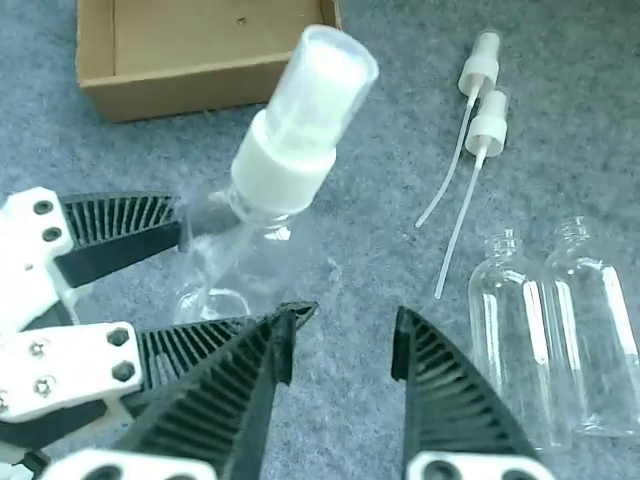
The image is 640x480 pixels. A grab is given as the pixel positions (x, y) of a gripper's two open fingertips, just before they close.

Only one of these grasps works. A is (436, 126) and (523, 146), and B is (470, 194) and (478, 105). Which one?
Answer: A

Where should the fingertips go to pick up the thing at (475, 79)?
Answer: [[441, 127], [518, 148]]

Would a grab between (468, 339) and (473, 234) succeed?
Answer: No

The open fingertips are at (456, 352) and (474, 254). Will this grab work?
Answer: No

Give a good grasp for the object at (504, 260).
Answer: [[479, 228], [535, 304]]

